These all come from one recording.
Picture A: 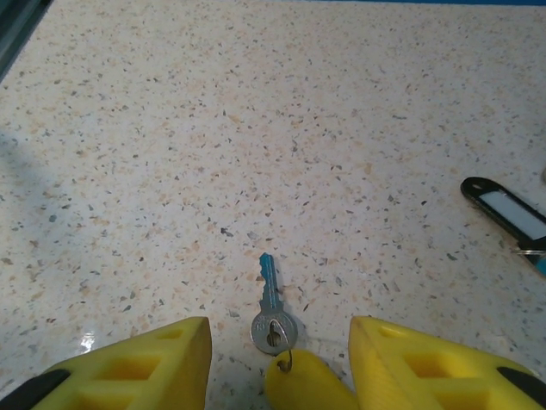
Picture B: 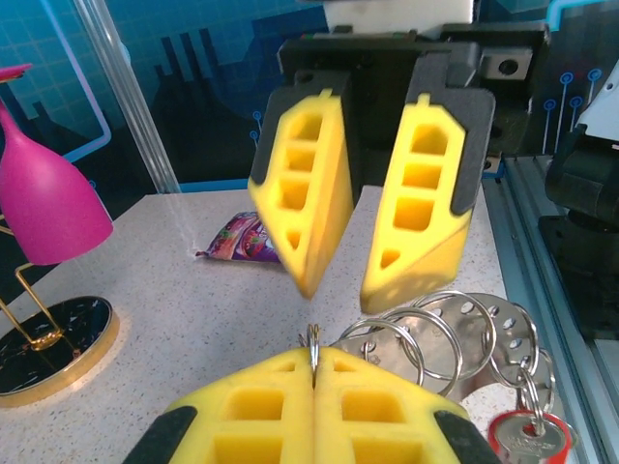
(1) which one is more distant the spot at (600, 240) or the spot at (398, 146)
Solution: the spot at (600, 240)
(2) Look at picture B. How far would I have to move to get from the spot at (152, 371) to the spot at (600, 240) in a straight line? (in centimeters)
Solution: ~47.8 centimeters
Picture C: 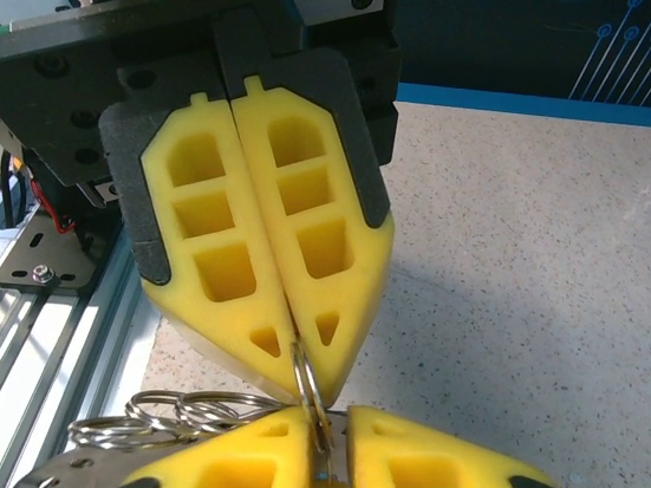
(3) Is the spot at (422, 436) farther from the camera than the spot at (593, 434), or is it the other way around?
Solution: the spot at (593, 434)
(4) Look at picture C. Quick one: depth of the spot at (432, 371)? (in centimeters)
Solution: ~32.8 centimeters
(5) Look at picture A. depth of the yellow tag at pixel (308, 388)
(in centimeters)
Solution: ~11.0 centimeters
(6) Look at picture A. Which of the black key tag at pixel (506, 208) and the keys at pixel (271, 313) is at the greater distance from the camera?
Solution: the black key tag
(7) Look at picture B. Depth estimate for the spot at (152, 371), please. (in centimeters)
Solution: ~40.6 centimeters
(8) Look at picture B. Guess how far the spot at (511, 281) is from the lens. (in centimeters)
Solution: ~41.9 centimeters
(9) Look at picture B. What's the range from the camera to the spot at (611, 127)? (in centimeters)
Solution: ~31.2 centimeters
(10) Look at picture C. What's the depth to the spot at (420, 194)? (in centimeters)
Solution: ~46.9 centimeters
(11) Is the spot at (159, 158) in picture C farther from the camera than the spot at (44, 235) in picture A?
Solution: no
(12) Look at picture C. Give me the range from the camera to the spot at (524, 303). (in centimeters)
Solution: ~38.1 centimeters
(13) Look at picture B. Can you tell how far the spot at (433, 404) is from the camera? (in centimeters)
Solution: ~6.5 centimeters
